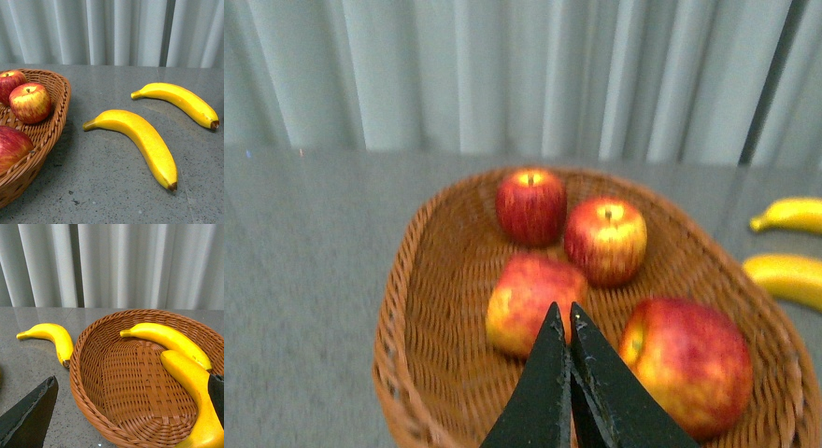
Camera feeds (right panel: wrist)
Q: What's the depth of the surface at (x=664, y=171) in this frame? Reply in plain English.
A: The range from the camera to the surface at (x=664, y=171) is 61.2 cm.
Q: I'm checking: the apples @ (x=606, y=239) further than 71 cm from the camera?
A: No.
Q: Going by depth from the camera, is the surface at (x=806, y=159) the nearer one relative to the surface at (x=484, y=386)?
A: No.
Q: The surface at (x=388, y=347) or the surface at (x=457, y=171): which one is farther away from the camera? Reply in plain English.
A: Of the pair the surface at (x=388, y=347) and the surface at (x=457, y=171), the one farther out is the surface at (x=457, y=171).
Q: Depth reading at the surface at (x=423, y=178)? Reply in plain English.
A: The distance from the camera to the surface at (x=423, y=178) is 56.2 cm.
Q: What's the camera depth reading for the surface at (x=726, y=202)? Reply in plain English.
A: The distance between the lens and the surface at (x=726, y=202) is 51.3 cm.
